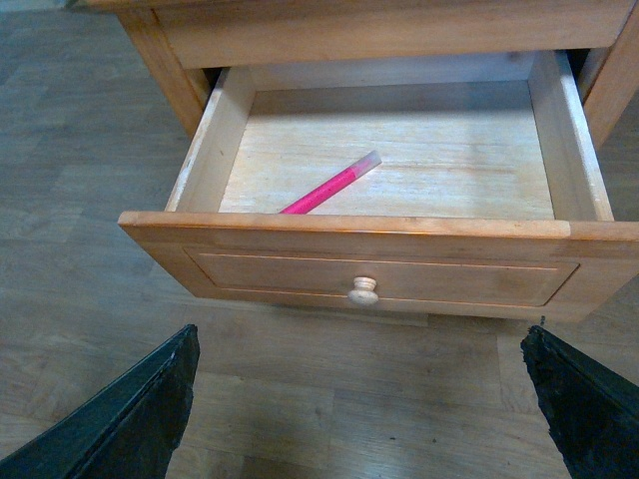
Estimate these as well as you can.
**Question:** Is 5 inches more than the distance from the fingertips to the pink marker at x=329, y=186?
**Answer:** no

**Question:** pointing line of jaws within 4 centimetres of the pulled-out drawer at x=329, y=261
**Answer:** no

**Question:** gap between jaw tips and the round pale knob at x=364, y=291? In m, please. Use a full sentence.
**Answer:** The round pale knob at x=364, y=291 is located 0.209 metres from the end effector's fingertips.

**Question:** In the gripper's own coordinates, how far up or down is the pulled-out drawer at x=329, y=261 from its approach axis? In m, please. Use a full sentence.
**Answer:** In the gripper's own frame, the vertical correction needed to align with the pulled-out drawer at x=329, y=261 is 0.093 metres down.

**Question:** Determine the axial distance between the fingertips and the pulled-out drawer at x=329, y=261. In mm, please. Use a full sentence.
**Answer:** The forward offset of the pulled-out drawer at x=329, y=261 from the gripper's fingertips along the gripper's pointing direction is 179 millimetres.

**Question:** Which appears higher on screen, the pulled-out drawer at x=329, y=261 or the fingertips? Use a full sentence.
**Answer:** In the image, the pulled-out drawer at x=329, y=261 appears higher than the fingertips.

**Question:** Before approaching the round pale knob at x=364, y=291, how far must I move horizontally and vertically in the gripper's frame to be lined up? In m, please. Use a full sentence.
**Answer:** To center the round pale knob at x=364, y=291 on the tool axis, the gripper moves 0.026 metres right and 0.116 metres down.

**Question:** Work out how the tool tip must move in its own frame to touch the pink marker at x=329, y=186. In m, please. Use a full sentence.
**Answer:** Using the gripper's own axes, the move from the fingertips to the pink marker at x=329, y=186 is 0.001 metres right, 0.081 metres down and 0.302 metres forward.

